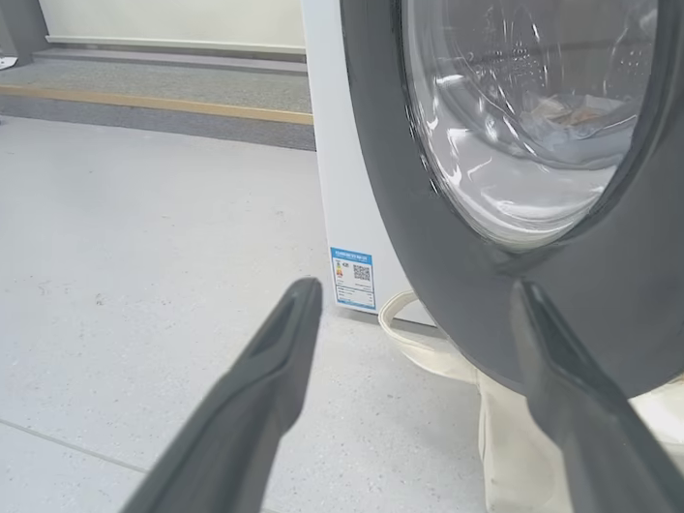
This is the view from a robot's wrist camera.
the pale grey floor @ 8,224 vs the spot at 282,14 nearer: The pale grey floor @ 8,224.
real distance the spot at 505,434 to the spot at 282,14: 1.49 m.
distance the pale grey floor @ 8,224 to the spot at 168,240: 0.42 m.
